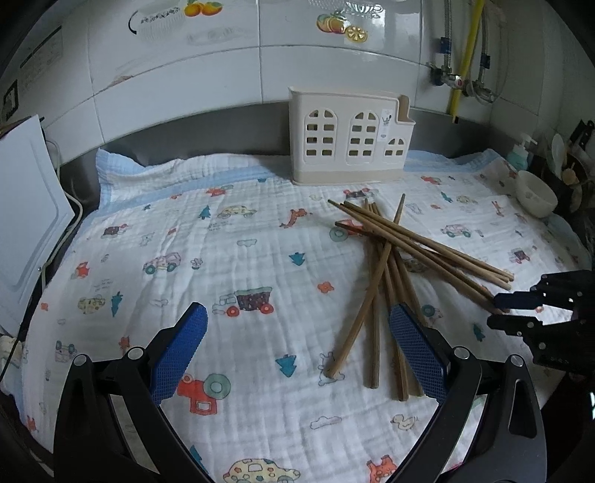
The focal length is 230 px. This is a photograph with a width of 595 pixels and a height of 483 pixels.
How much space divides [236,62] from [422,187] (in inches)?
15.08

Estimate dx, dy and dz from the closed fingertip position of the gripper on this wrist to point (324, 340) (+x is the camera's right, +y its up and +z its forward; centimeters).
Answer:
(2.0, -4.5, 3.8)

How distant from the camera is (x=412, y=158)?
1.428ft

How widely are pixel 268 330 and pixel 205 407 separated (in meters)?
0.08

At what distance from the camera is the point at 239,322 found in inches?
7.08

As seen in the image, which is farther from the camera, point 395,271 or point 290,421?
point 395,271

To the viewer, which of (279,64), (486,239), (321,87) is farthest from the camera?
(321,87)

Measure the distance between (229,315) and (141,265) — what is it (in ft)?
0.44

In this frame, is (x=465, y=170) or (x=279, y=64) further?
(x=465, y=170)

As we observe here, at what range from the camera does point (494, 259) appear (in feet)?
0.73

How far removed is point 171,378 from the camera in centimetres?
6.6

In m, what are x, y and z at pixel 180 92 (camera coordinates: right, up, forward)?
(-0.207, 0.257, 0.297)

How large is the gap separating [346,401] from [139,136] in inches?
18.82

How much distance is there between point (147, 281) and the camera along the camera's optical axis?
206 millimetres

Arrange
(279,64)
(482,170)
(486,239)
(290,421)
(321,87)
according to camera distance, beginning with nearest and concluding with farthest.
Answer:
(290,421) → (486,239) → (279,64) → (321,87) → (482,170)

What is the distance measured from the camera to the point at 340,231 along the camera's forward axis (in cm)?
26.2

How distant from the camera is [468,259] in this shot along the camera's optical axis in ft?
0.71

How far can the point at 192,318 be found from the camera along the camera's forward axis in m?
0.09

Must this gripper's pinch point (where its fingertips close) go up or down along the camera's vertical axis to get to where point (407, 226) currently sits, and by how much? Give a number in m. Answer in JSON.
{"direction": "up", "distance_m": 0.053}

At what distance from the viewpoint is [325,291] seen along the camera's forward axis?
20.3 cm

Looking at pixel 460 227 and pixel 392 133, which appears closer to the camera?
pixel 460 227

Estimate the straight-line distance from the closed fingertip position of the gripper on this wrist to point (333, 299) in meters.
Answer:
0.07

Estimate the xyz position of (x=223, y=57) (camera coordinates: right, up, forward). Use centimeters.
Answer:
(-12.8, 30.6, 27.6)

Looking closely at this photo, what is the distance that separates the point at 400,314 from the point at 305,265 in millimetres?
132

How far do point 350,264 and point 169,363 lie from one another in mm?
189

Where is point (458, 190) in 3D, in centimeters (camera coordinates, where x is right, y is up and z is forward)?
(29.4, 9.2, 34.5)

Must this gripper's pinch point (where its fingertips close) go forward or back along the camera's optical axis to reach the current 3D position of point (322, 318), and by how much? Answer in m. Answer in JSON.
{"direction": "forward", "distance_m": 0.052}
